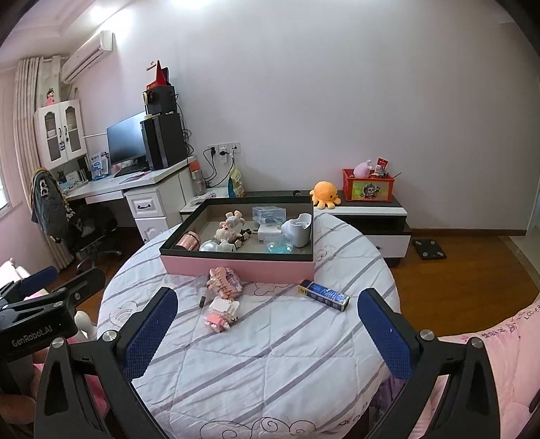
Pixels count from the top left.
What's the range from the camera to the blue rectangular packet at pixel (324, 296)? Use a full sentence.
In this image, the depth of the blue rectangular packet at pixel (324, 296) is roughly 29.4 cm.
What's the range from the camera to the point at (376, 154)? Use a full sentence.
In this image, the depth of the point at (376, 154) is roughly 137.2 cm.
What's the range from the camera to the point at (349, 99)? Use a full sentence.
In this image, the depth of the point at (349, 99) is roughly 123.3 cm.
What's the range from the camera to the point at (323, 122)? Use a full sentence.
In this image, the depth of the point at (323, 122) is roughly 134.3 cm.
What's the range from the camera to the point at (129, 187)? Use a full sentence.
In this image, the depth of the point at (129, 187) is roughly 116.6 cm.
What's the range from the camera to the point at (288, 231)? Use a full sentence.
In this image, the depth of the point at (288, 231) is roughly 41.6 cm.
